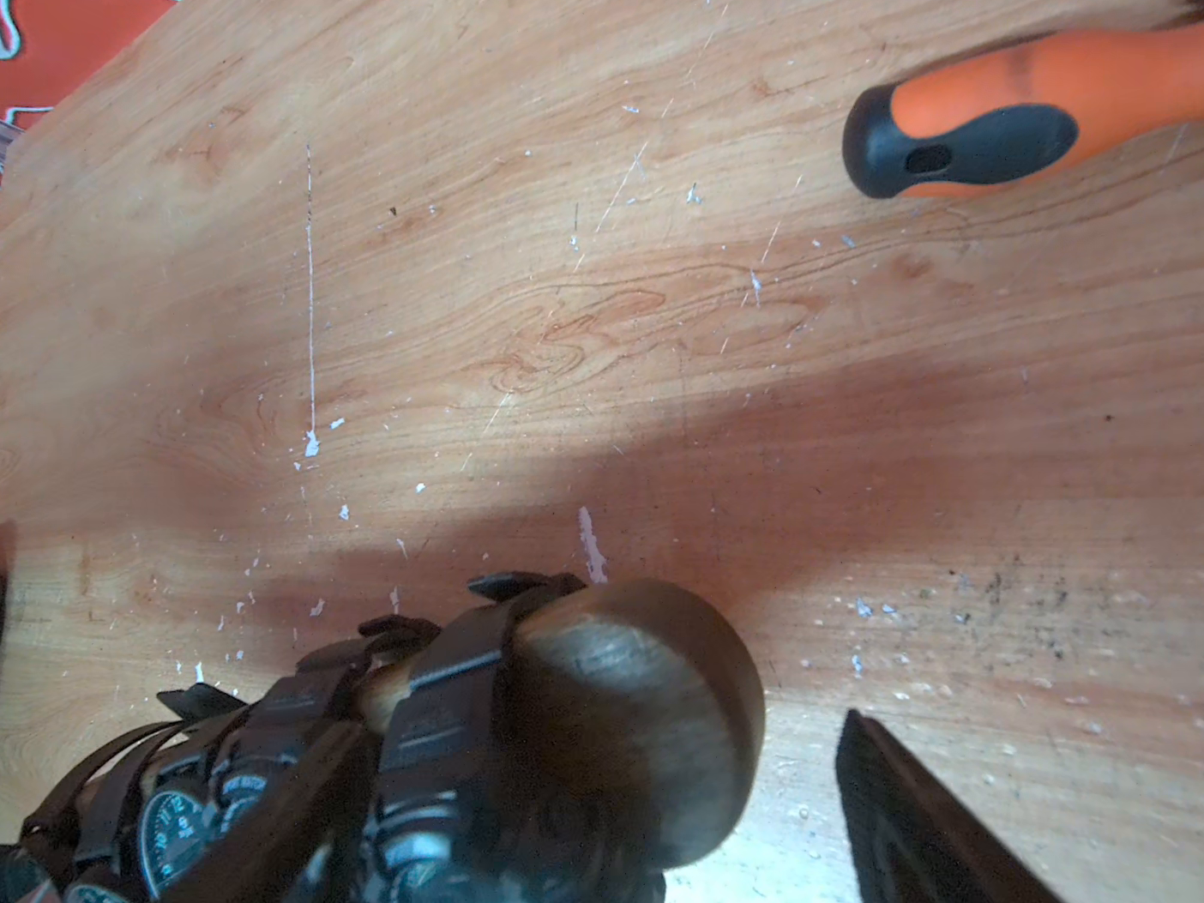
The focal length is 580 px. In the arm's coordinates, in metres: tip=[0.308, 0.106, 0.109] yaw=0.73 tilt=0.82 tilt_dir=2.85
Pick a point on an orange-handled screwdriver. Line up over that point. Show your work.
Orange-handled screwdriver: at (1015, 112)
Going straight down, the gripper lands at: (761, 664)
Offset right in the image ≈ 0.077 m
Offset up in the image ≈ 0.130 m
Image right, in the arm's axes = (cos(yaw), sin(yaw)) = (cos(0.73), sin(0.73)) = (0.745, 0.667)
Image up, in the arm's axes = (-sin(yaw), cos(yaw)) = (-0.667, 0.745)
Move = offset right × image right + offset up × image up = 0.077 × (0.745, 0.667) + 0.130 × (-0.667, 0.745) = (-0.029, 0.148) m
Goal = tip + move = (0.308, 0.106) + (-0.029, 0.148) = (0.279, 0.254) m
Length of the move = √((-0.029)² + 0.148²) = 0.151 m
Already lined up (within 0.02 m)? 0.151 ≥ 0.02, so no
